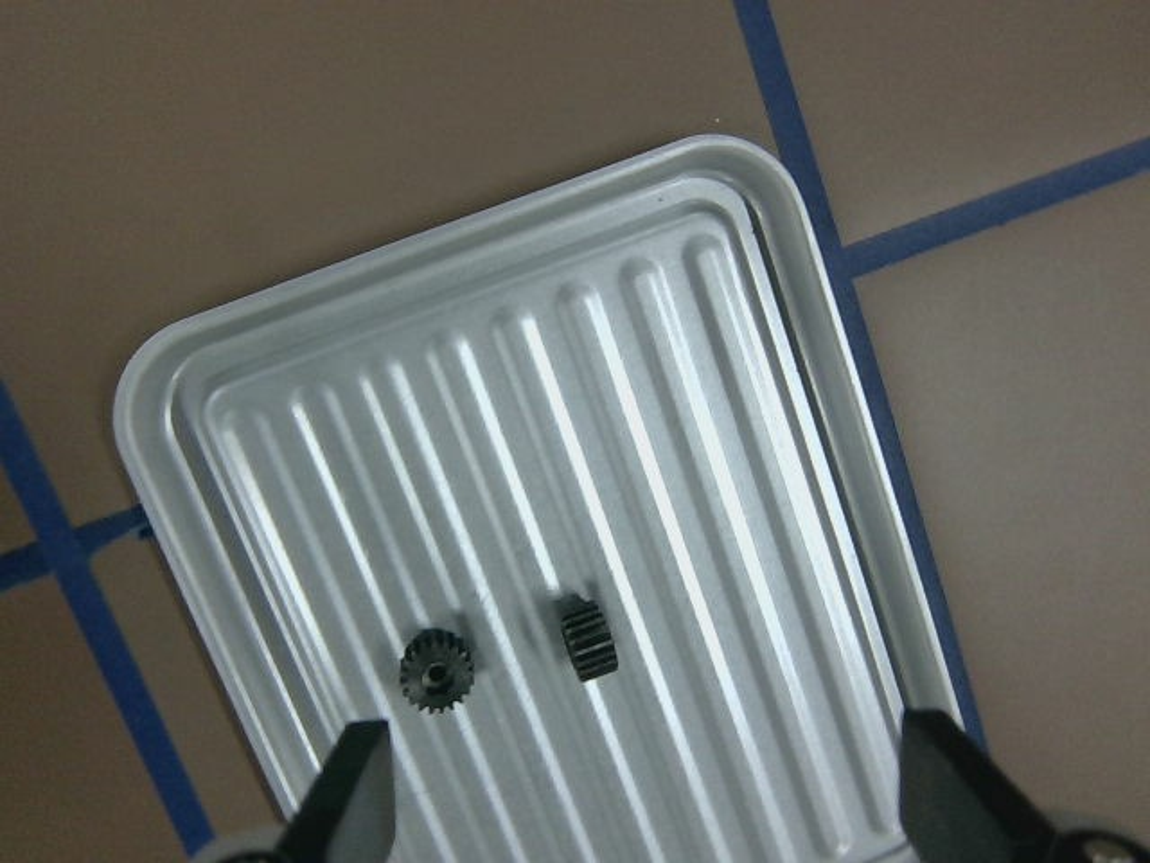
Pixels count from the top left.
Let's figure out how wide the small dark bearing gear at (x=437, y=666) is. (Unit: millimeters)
21 millimeters
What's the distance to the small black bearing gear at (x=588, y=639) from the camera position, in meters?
0.238 meters
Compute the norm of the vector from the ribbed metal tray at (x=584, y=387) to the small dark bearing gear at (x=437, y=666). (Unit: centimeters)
9.2 centimeters
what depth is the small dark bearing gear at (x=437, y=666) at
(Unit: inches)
9.6 inches
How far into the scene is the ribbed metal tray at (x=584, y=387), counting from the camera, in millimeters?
249 millimeters
